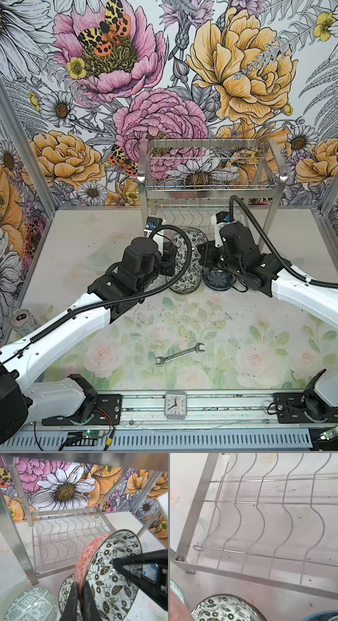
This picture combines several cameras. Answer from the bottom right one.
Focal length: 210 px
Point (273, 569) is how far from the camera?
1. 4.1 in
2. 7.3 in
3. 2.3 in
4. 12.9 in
4.
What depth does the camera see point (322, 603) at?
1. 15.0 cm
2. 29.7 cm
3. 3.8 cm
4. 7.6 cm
2.
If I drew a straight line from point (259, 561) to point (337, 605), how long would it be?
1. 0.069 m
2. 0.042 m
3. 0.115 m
3.
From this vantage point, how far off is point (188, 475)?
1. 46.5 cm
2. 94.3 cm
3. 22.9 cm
1.
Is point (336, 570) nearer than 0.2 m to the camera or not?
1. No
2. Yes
1.
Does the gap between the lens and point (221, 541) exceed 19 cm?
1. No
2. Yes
2.
